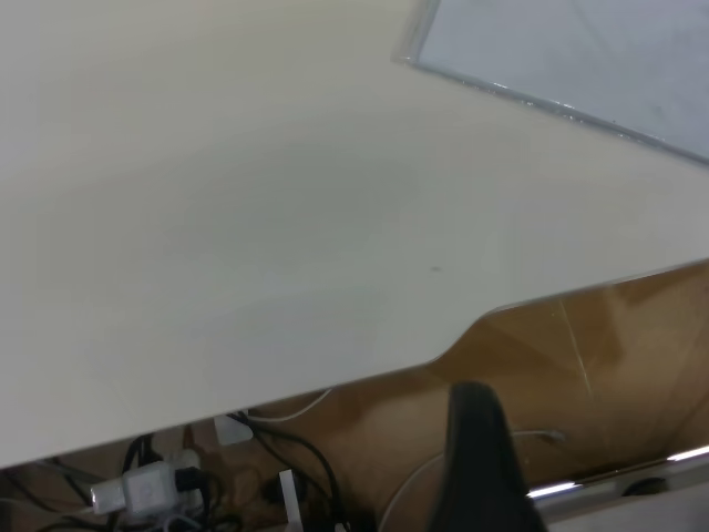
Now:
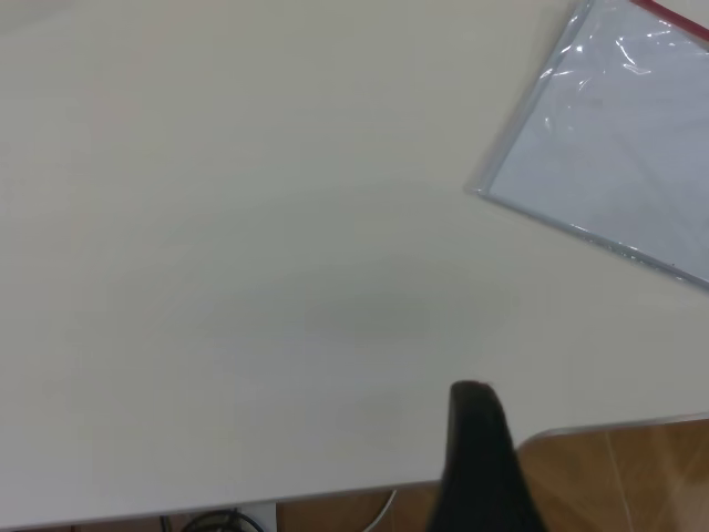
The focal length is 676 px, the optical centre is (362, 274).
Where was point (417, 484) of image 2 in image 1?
[372, 378]
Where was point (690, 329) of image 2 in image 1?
[632, 188]
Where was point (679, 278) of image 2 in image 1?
[620, 135]
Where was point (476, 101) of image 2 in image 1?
out of view
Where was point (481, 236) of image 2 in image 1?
[414, 111]
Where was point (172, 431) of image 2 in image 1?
[115, 359]
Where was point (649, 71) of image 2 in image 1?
out of view
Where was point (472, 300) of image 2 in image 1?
[411, 184]
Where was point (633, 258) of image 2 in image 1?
[571, 118]
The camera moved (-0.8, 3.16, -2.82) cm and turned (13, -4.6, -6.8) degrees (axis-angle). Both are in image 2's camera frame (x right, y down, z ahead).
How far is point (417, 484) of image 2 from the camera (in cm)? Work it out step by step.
Match in image 1: (372, 378)
Lens distortion: small
Corrected for the turn = (372, 378) rotated by (-13, 4.6, 6.8) degrees = (406, 548)
Disparity in y = 548 - 484 = 64 px
Pixels from centre = 548 - 274 = 274 px
Depth = (focal length × move down - pixels from centre × move ahead) / disparity = (676 × 3.16 - 274 × (-2.82)) / 64 = (2136.16 - (-772.68)) / 64 = 2908.84 / 64 = 45.5 cm
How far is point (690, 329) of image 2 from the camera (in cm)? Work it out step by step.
Match in image 1: (632, 188)
Lens distortion: small
Corrected for the turn = (632, 188) rotated by (-13, 4.6, 6.8) degrees = (697, 379)
Disparity in y = 379 - 329 = 50 px
Pixels from centre = 379 - 274 = 105 px
Depth = (focal length × move down - pixels from centre × move ahead) / disparity = (676 × 3.16 - 105 × (-2.82)) / 50 = (2136.16 - (-296.1)) / 50 = 2432.26 / 50 = 48.6 cm
